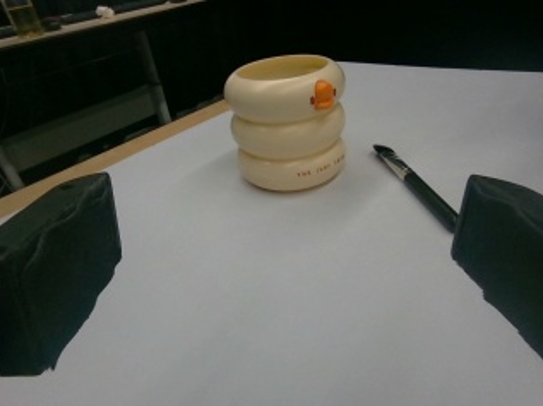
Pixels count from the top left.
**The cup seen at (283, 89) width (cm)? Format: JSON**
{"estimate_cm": 9.5}

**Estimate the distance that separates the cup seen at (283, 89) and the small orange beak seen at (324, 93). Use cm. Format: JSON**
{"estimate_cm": 3.1}

